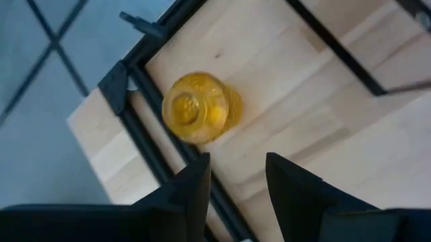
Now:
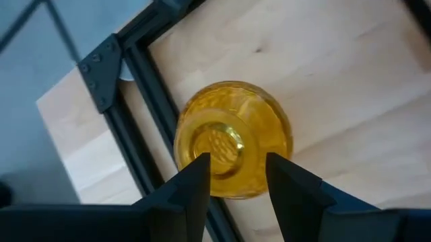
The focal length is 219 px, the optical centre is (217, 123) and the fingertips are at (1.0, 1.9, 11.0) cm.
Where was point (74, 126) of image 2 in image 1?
[97, 132]
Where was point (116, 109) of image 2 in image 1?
[126, 112]
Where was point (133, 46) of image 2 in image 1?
[134, 67]
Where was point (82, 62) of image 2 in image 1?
[100, 82]
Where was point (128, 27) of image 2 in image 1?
[129, 55]
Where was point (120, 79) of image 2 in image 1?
[127, 90]
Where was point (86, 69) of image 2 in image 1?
[103, 87]
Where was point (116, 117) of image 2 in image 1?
[127, 118]
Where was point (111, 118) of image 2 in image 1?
[124, 119]
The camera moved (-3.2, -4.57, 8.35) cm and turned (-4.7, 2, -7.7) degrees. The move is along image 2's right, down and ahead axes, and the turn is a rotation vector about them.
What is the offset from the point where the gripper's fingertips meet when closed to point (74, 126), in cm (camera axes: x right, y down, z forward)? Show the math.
Match in image 1: (97, 132)
Lens distortion: small
With the camera's turn undone = (97, 132) rotated by (4.7, -2, 7.7) degrees = (88, 97)
Shift in y = 97 − 126 = -29 px
Pixels from centre = 97 − 123 = -26 px
Depth = (focal length × move down − pixels from centre × move ahead) ÷ shift = (219 × (-4.57) − (-26) × 8.35) ÷ (-29) = (-1000.83 − (-217.1)) ÷ (-29) = -783.73 ÷ (-29) = 27.0 cm
Right of the camera ≈ -17.9 cm
Down from the camera ≈ 0.4 cm
Offset = (right, down, depth) − fingertips = (-17.9, 0.4, 27.0) − (1.0, 1.9, 11.0) = (-18.9, -1.5, 16.0) cm
Between the fingers? no
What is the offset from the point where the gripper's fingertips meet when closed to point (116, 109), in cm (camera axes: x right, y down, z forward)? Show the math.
Match in image 1: (126, 112)
Lens distortion: small
With the camera's turn undone = (126, 112) rotated by (4.7, -2, 7.7) degrees = (120, 81)
Shift in y = 81 − 109 = -28 px
Pixels from centre = 81 − 123 = -42 px
Depth = (focal length × move down − pixels from centre × move ahead) ÷ shift = (219 × (-4.57) − (-42) × 8.35) ÷ (-28) = (-1000.83 − (-350.7)) ÷ (-28) = -650.13 ÷ (-28) = 23.2 cm
Right of the camera = (x − centre x) × depth ÷ focal length = (116 − 217) × 23.2 ÷ 219 = -10.7 cm
Down from the camera = (y − centre y) × depth ÷ focal length = (109 − 123) × 23.2 ÷ 219 = -1.5 cm
Offset = (right, down, depth) − fingertips = (-10.7, -1.5, 23.2) − (1.0, 1.9, 11.0) = (-11.7, -3.4, 12.2) cm
Between the fingers? no
